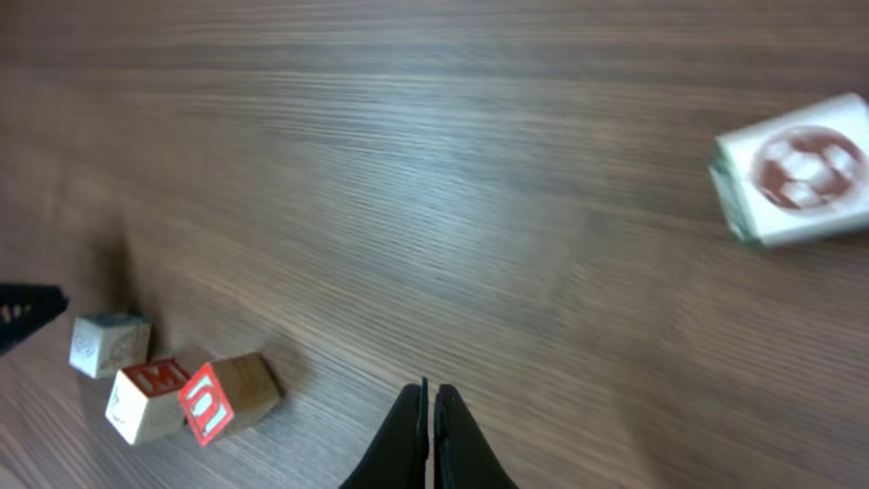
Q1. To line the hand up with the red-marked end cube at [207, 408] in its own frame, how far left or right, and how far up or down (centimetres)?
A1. 10.6 left, then 8.6 down

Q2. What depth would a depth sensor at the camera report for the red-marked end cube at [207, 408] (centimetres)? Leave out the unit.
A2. 20.7

